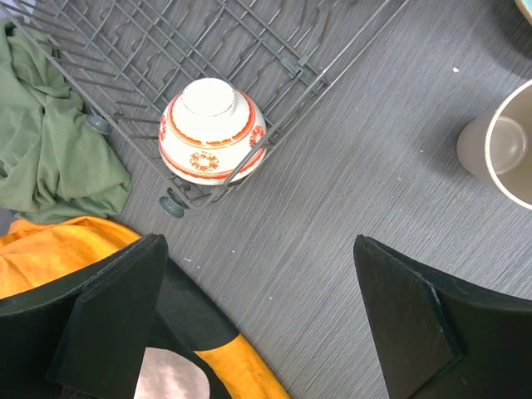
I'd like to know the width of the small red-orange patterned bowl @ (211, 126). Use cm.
8.4
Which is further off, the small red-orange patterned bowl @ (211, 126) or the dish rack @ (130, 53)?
dish rack
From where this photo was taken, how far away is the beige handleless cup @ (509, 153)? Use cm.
30.6
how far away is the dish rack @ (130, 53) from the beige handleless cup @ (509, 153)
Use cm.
43.6
